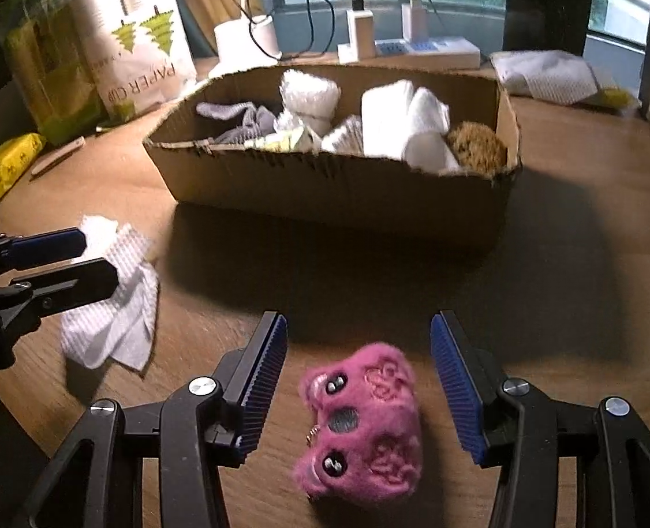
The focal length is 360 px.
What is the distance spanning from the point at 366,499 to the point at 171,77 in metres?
0.506

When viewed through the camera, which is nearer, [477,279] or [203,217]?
[477,279]

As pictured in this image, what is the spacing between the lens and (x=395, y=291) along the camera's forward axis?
0.677 feet

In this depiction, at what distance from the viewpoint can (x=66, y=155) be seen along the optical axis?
0.391 metres

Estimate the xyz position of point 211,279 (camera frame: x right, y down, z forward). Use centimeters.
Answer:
(-7.7, 1.1, 23.2)

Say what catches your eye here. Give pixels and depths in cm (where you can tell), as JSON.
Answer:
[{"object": "pink plush toy", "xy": [361, 425], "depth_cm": 13.1}, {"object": "cardboard box", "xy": [341, 188], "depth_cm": 20.3}, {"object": "desk lamp", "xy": [243, 38], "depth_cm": 42.4}, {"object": "white waffle cloth", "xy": [113, 304]}, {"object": "power strip", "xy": [410, 50], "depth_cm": 38.8}, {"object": "folded cloth", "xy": [549, 76], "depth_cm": 30.4}]

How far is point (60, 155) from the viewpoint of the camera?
1.261ft

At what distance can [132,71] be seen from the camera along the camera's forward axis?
370 millimetres

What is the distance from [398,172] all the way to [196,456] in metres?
0.158

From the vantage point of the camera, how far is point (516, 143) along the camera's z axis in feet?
0.556

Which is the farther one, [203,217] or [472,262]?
[203,217]

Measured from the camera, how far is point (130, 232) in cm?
24.3

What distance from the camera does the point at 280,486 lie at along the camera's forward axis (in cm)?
14.7

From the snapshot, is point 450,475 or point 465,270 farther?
point 465,270

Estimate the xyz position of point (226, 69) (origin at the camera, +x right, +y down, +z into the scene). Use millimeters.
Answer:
(-151, -279, 451)

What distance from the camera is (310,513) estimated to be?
0.448 ft

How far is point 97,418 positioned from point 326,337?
0.140 m

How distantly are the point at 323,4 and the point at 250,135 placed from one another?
0.339 meters
